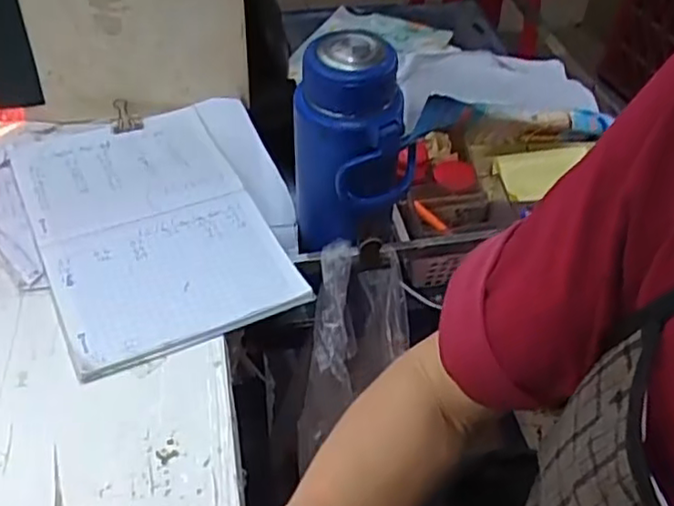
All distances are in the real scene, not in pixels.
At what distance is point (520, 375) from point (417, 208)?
39.9cm

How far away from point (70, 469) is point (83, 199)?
287 mm

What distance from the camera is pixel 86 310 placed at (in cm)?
57.2

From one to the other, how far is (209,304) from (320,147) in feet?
0.553

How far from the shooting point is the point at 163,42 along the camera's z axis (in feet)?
2.517

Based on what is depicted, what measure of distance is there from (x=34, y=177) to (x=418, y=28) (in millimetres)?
734

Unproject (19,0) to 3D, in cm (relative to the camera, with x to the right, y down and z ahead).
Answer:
(-30.8, -24.5, 65.8)

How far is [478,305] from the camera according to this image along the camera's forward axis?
358 millimetres

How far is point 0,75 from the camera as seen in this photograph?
0.718m

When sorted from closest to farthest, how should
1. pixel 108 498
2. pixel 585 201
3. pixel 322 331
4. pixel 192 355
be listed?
pixel 585 201
pixel 108 498
pixel 192 355
pixel 322 331

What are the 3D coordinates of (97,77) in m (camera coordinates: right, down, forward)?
(-0.279, -0.204, 0.789)

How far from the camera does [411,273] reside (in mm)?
726

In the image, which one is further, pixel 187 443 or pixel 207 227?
pixel 207 227

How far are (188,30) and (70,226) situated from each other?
0.914 feet

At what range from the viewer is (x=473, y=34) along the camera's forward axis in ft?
3.929

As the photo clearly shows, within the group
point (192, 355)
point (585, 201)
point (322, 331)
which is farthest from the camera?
point (322, 331)

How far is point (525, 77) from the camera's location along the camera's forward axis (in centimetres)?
85.8

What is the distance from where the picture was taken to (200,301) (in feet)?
1.957

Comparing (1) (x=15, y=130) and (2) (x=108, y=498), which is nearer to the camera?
(2) (x=108, y=498)

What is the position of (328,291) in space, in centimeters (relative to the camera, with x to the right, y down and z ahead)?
(-0.8, 3.7, 65.1)

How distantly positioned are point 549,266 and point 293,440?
71.1 cm

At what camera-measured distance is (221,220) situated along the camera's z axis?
67.2 cm

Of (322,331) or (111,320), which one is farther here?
(322,331)
